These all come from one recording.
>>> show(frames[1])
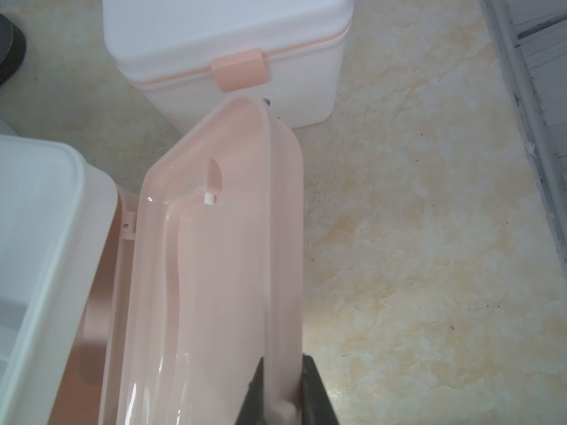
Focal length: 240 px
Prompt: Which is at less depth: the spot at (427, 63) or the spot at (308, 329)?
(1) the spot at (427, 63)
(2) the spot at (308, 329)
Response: 2

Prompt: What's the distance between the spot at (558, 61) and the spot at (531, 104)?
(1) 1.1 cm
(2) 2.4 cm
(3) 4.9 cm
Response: 3

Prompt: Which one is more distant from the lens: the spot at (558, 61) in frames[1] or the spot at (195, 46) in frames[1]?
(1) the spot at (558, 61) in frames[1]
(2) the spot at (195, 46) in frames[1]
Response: 1

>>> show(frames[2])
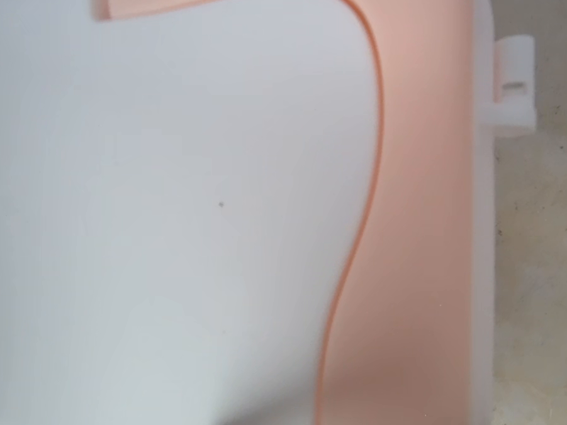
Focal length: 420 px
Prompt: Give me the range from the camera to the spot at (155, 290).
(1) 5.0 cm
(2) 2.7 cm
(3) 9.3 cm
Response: 3

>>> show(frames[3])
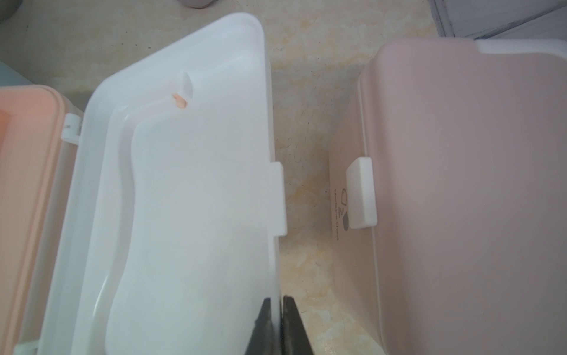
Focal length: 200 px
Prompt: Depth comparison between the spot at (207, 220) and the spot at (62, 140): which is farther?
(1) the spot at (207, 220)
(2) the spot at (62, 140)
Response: 2

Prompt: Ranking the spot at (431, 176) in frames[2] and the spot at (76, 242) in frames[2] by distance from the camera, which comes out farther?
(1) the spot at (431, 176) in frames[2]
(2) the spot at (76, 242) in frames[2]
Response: 2

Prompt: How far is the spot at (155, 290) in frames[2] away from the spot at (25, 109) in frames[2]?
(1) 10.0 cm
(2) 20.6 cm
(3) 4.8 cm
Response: 3

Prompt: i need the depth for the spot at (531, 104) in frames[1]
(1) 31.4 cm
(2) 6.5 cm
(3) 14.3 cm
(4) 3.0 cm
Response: 1

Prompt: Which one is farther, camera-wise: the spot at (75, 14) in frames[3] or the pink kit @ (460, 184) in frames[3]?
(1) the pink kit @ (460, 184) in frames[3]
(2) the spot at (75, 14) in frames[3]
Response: 2

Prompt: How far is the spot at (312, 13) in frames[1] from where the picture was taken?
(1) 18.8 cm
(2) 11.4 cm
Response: 1

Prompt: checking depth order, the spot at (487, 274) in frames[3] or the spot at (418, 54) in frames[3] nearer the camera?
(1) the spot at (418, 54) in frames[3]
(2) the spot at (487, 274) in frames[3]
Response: 2

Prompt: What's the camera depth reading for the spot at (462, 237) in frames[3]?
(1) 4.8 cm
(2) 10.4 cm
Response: 2

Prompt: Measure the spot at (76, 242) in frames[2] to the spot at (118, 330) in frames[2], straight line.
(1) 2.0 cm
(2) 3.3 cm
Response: 1

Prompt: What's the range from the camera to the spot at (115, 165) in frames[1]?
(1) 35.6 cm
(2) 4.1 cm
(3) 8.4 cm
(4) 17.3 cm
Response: 1

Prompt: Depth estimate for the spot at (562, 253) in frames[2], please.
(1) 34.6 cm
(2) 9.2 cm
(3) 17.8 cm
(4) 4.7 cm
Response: 3

